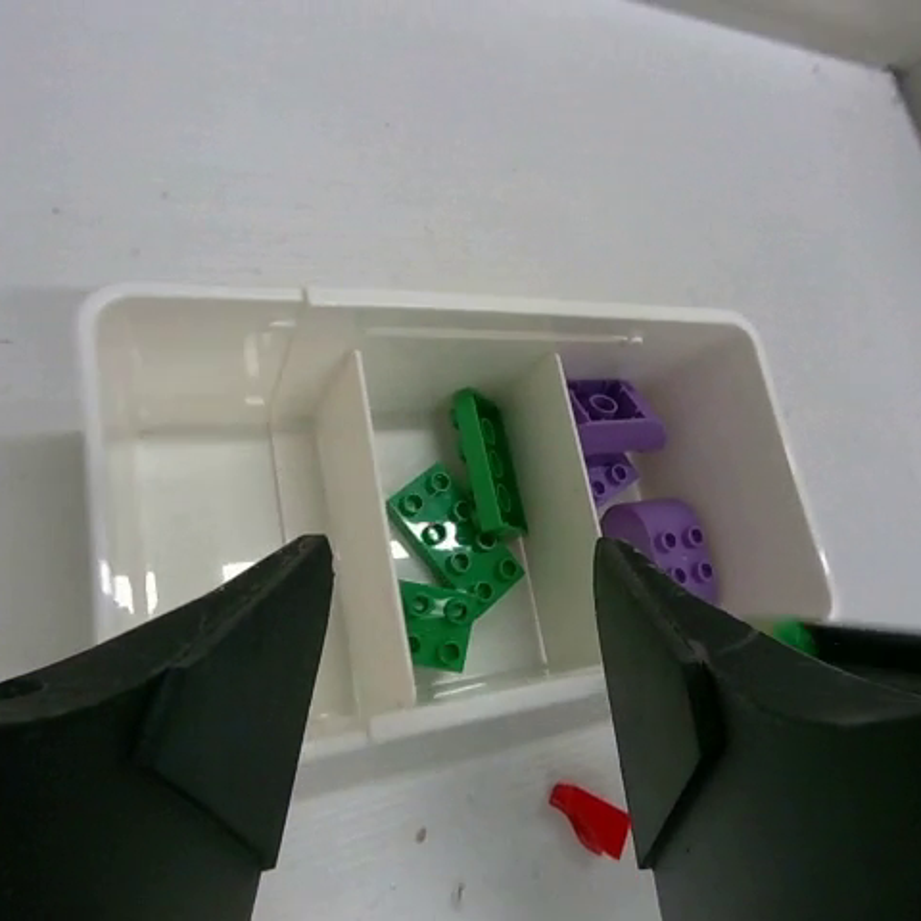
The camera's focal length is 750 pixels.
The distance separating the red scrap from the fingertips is 21.7 cm.
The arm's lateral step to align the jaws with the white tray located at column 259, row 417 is 9.3 cm to the left.
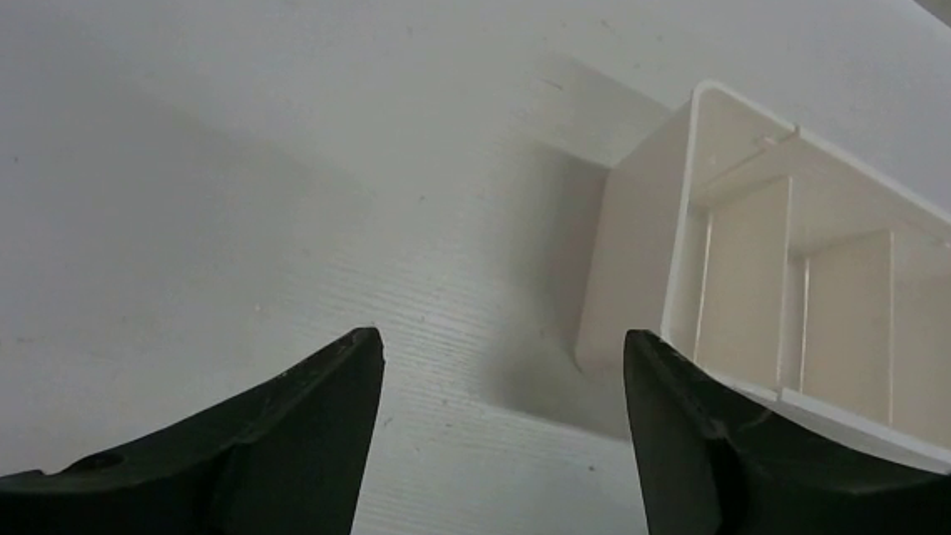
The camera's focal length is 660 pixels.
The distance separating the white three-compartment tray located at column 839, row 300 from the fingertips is 32.2 cm.
